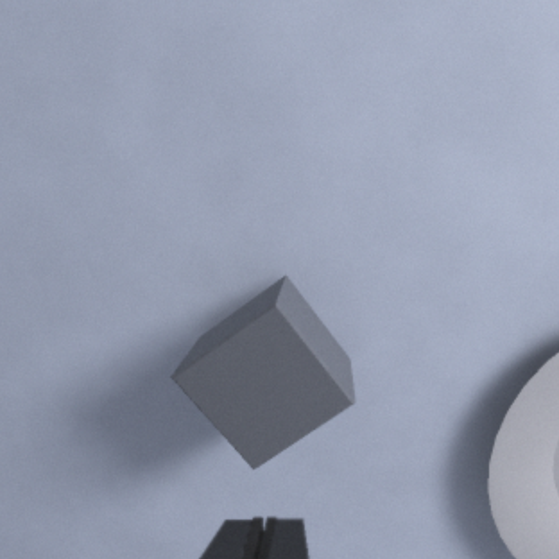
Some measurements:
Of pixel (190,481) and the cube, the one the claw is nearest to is the cube.
